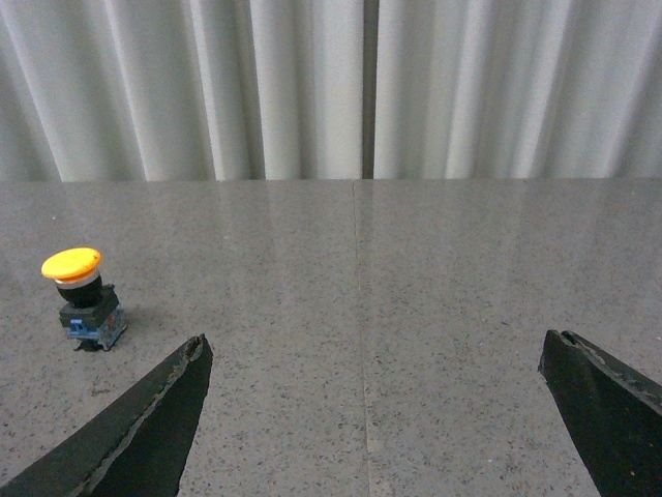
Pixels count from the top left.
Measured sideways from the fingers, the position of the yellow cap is 0.194 metres left.
